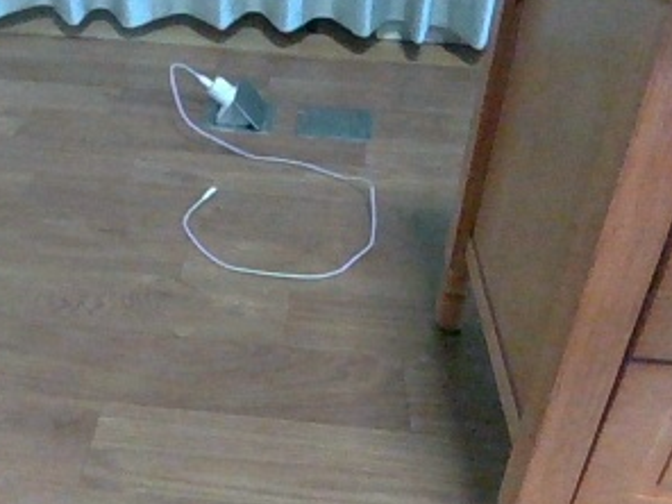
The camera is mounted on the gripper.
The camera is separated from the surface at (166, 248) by 1.12 m.
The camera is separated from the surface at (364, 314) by 1.05 m.
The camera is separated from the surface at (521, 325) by 0.72 m.
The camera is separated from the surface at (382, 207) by 1.26 m.
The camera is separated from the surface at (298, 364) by 0.96 m.
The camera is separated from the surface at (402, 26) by 1.78 m.
